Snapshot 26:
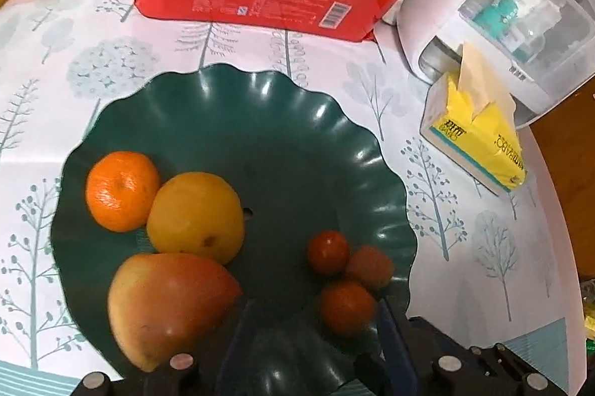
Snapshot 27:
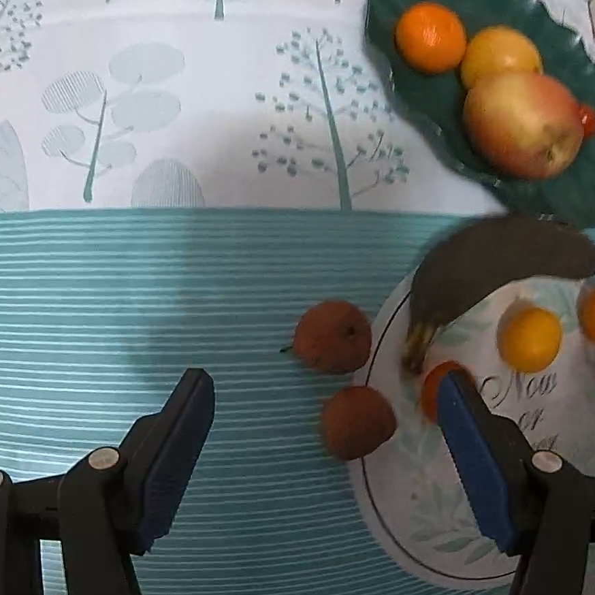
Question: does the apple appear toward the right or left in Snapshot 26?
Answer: Left.

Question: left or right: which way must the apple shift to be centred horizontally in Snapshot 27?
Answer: Left.

